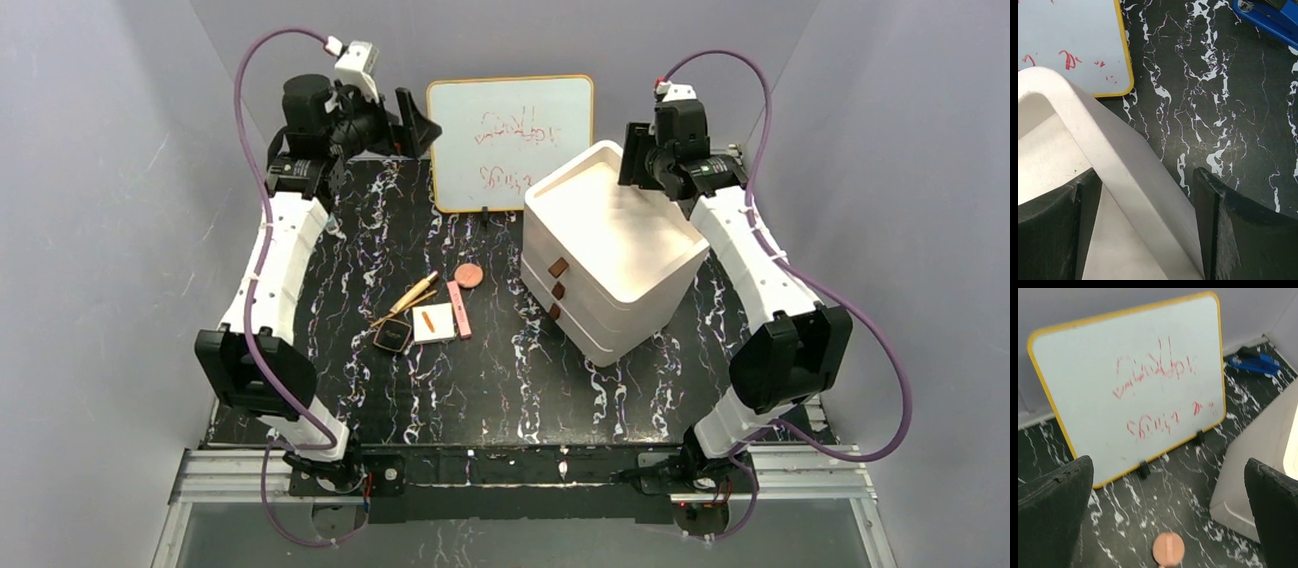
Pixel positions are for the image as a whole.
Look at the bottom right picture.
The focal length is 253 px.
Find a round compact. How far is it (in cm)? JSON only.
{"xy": [1168, 549], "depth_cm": 45.4}
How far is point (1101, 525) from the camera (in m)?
0.457
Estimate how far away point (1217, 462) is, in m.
0.577
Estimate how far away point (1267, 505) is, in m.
0.112
